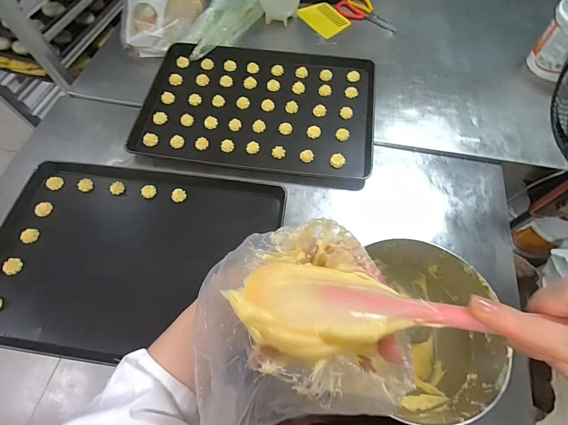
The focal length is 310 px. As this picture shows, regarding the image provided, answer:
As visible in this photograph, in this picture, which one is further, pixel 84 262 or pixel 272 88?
pixel 272 88

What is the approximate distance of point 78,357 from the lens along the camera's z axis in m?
0.629

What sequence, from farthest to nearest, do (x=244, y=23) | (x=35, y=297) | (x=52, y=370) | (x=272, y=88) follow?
(x=52, y=370), (x=244, y=23), (x=272, y=88), (x=35, y=297)

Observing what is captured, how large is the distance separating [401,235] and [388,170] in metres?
0.170

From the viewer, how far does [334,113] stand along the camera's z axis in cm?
82.3

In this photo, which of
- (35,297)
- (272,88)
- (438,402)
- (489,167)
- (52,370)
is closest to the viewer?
(438,402)

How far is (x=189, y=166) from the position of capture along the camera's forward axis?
76.9 centimetres

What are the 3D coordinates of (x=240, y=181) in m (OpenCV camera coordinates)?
(-0.104, -0.075, 0.741)

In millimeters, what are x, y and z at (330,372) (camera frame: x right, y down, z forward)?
(25, 88, 170)

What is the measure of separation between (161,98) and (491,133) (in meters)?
0.860

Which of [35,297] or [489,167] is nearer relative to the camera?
[35,297]

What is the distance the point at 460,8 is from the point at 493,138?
526 millimetres

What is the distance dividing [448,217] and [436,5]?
77.3cm

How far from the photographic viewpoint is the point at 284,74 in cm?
88.2

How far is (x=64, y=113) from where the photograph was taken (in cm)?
89.7

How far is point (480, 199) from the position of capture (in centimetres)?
71.9

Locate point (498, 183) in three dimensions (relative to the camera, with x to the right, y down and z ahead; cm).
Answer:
(50.7, -6.8, 74.0)

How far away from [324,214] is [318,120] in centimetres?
27.0

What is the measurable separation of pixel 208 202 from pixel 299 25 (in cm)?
68.7

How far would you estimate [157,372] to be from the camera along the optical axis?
28.7cm

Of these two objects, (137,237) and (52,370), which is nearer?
(137,237)

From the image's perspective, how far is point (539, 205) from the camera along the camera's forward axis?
0.795 m

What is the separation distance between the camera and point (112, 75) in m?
1.005
